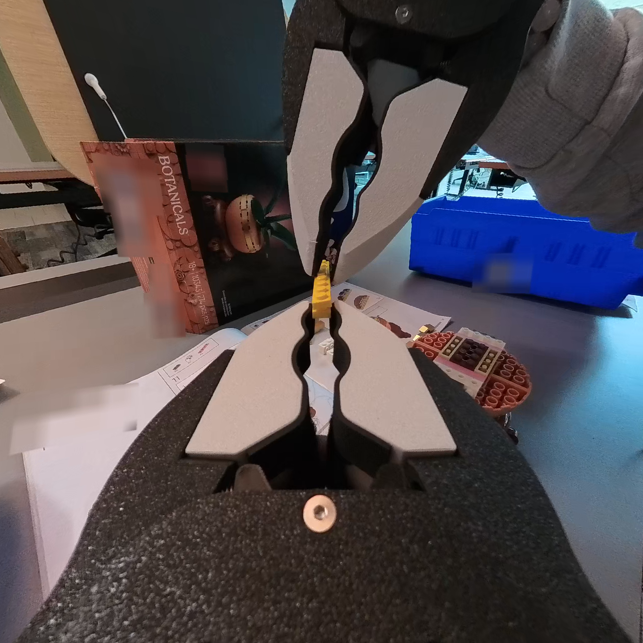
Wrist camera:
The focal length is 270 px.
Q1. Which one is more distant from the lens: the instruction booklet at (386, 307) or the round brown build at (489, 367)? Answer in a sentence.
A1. Between the instruction booklet at (386, 307) and the round brown build at (489, 367), the more distant from the lens is the instruction booklet.

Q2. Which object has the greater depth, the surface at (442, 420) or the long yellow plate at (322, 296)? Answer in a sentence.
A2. Of the two, the surface at (442, 420) and the long yellow plate at (322, 296), the farther is the long yellow plate at (322, 296).

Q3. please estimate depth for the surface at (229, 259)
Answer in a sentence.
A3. Measured from the camera, the surface at (229, 259) is 31.1cm away.

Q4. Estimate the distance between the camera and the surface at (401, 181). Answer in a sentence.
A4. The surface at (401, 181) has a depth from the camera of 11.8cm.

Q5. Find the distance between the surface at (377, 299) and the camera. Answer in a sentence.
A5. The surface at (377, 299) appears at a camera distance of 39.7cm.

